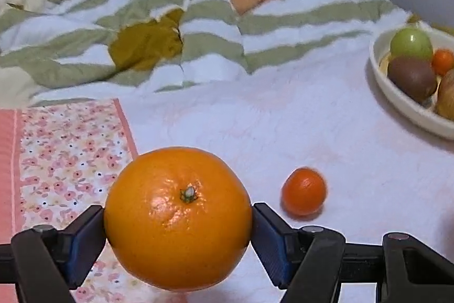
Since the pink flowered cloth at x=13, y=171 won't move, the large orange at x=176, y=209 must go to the left in the image to meet it.
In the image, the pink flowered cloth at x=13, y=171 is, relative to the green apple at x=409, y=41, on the left.
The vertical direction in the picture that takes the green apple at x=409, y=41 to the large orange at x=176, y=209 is down.
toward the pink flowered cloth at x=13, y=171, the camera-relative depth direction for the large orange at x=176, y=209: farther
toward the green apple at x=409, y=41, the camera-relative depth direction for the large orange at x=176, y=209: farther
